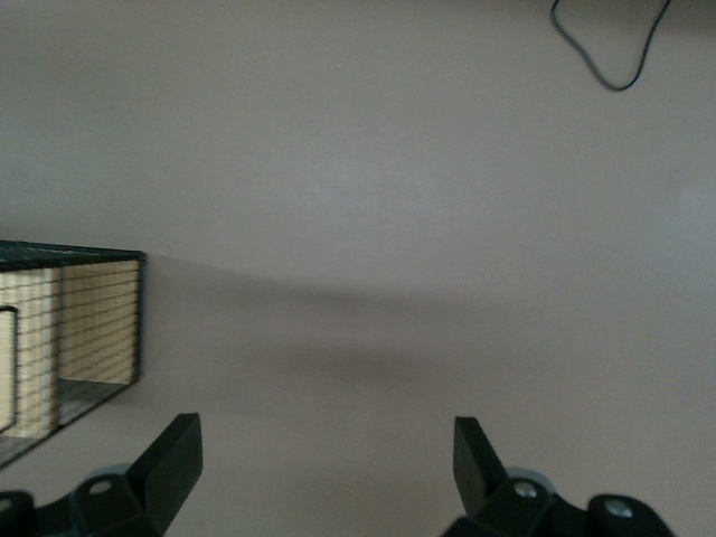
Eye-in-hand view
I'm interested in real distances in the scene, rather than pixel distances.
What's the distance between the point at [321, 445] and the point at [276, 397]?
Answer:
82 mm
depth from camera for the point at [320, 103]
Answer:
507 mm
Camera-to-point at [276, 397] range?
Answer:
533 mm
